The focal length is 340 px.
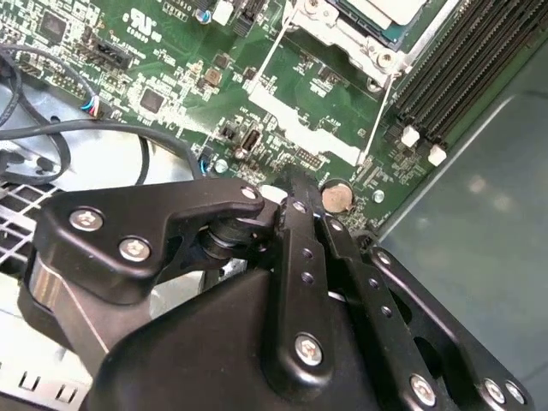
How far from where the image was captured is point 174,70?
0.18m

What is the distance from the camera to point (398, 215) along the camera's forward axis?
221 millimetres

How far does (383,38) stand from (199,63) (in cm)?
9.8

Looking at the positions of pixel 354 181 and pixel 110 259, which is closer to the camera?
pixel 110 259

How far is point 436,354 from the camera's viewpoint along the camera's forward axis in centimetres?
9.8

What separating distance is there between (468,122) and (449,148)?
1.8 cm

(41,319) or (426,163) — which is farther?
(426,163)

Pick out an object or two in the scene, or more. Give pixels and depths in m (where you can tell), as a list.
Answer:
- socket (342, 35): 0.171 m
- cpu (381, 11)

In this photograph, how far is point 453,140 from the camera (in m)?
0.20

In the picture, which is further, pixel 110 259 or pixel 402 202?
pixel 402 202

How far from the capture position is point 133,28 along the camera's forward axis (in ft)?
0.58

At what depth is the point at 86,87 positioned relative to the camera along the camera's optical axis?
173mm

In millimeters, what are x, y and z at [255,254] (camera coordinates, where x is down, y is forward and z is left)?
(17, 115, 6)

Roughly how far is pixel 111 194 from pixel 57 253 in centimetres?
1.9

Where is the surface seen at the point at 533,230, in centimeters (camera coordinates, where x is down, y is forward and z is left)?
(1.2, 14.4, -11.2)

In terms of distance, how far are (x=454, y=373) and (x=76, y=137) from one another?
0.23 meters

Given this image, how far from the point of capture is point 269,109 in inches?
7.66

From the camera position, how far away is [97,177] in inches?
8.95
